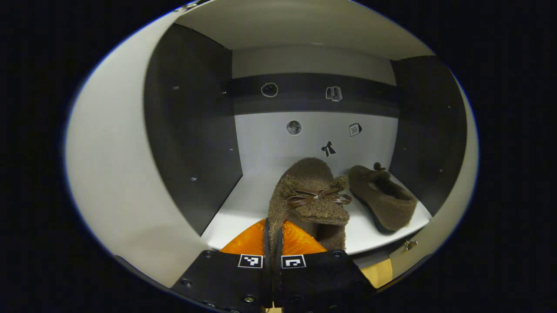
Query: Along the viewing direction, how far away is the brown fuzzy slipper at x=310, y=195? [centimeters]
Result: ~13.5 centimetres
